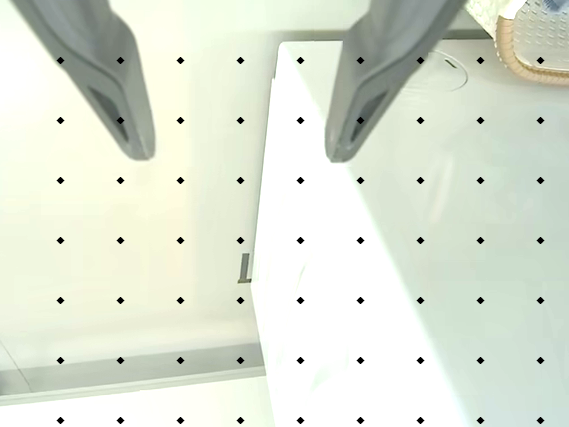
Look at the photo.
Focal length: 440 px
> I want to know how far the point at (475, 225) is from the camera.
Around 27.5 cm
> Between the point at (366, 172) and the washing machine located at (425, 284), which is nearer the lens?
The washing machine located at (425, 284)
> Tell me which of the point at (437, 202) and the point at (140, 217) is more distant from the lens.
The point at (140, 217)
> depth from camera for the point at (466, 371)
Around 21.5 cm
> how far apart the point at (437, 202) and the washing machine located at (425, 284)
Around 6.5 cm
